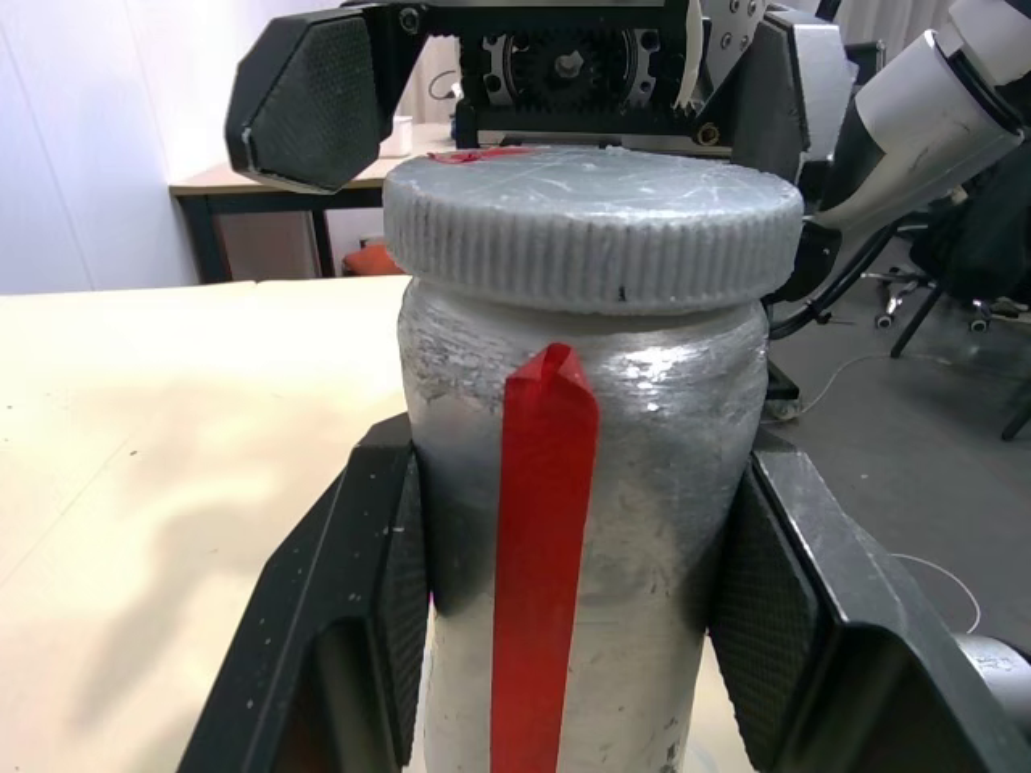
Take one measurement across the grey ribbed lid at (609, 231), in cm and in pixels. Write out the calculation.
Physical size ≈ 4.4 cm
Edge pixels: (387, 231), (799, 231)
Size in the image = 799 - 387 = 412 px
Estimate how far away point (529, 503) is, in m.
0.066
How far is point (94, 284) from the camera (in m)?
1.016
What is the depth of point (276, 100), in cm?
9.5
